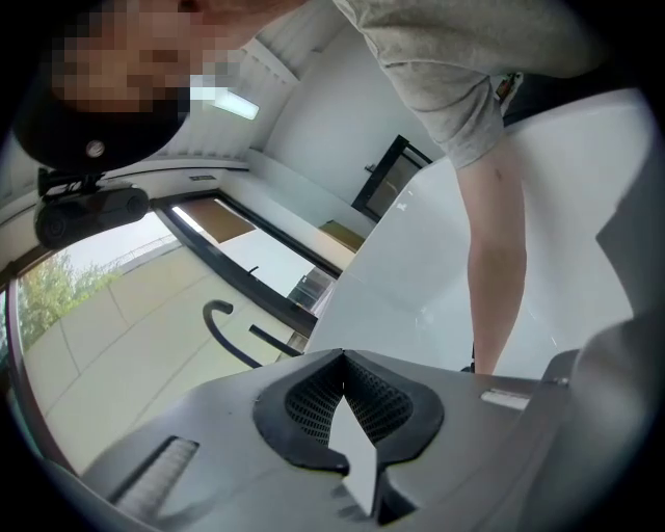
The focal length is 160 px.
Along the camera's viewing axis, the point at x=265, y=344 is 0.89 meters out.
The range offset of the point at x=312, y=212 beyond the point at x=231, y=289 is 1.04 meters.
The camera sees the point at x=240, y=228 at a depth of 1.53 meters.
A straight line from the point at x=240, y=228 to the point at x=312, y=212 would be 0.95 meters long.
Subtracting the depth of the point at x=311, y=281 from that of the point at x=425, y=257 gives -0.84 meters.
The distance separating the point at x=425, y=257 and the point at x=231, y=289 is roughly 1.25 meters.
